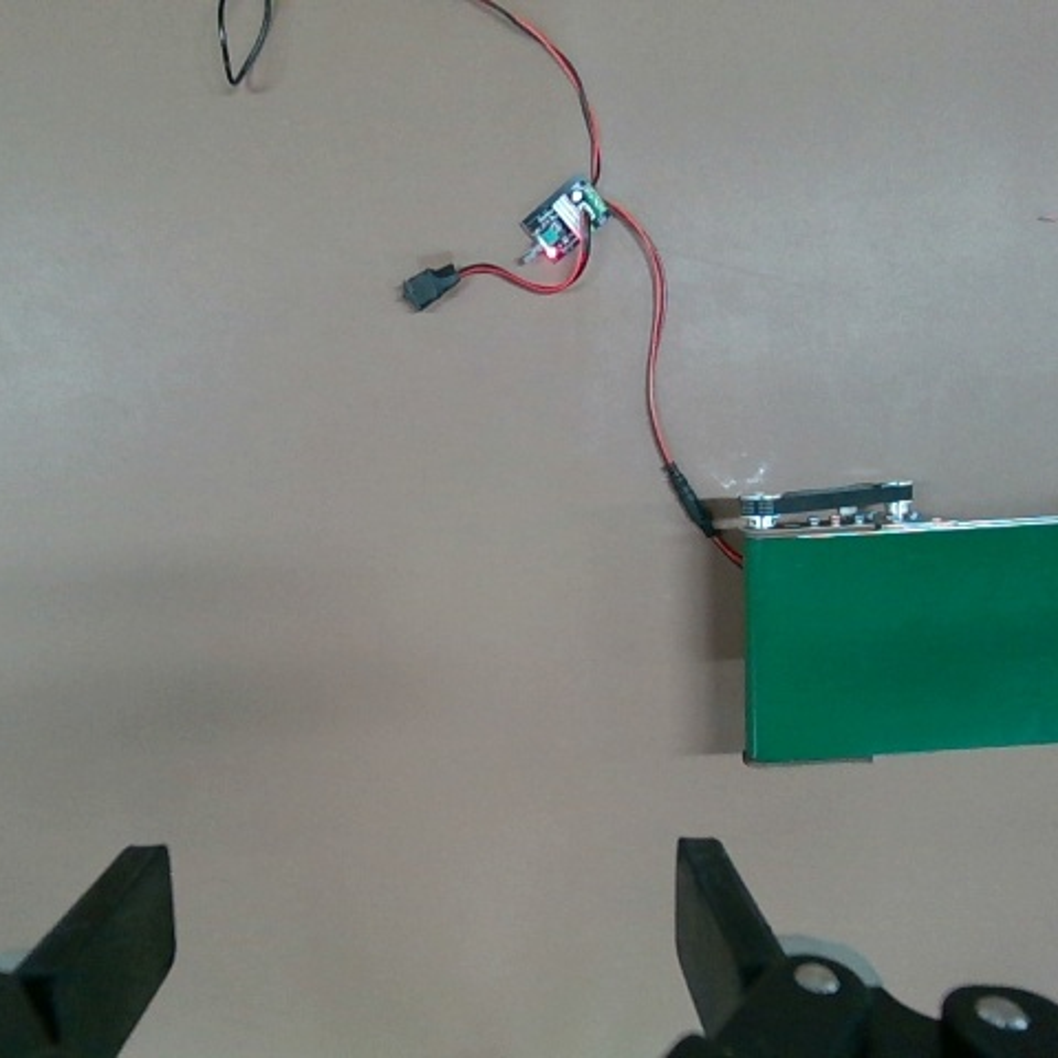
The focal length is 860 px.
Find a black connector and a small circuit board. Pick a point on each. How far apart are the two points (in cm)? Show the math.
Black connector: at (428, 285), depth ≈ 56.6 cm
Small circuit board: at (560, 221), depth ≈ 56.4 cm
Difference across the image ≈ 9.7 cm
Depth difference = 56.6 - 56.4 = 0.2 cm
Straight-line distance = sqrt(difference across the image^2 + depth difference^2) = sqrt(9.7^2 + 0.2^2) = 9.7 cm
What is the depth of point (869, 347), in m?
0.585
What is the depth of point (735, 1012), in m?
0.104
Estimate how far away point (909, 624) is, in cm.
54.4
